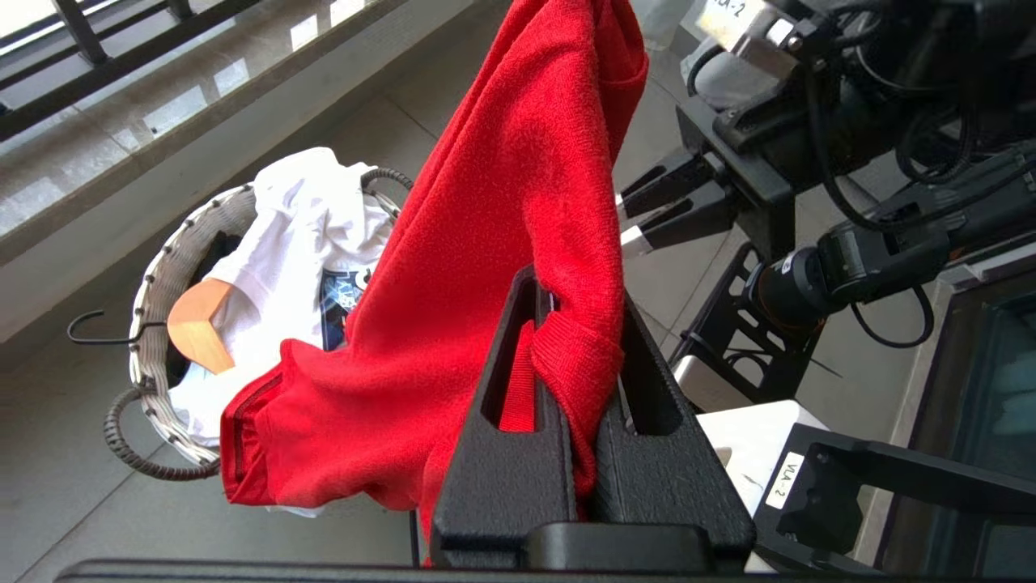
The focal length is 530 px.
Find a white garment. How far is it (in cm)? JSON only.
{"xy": [321, 227], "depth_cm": 67.7}
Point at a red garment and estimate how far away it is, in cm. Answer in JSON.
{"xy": [530, 175], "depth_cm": 13.5}
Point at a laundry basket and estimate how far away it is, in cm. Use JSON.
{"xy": [224, 215], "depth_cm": 67.9}
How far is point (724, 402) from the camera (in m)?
0.632
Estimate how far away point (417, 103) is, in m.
1.205
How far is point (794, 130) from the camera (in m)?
0.296
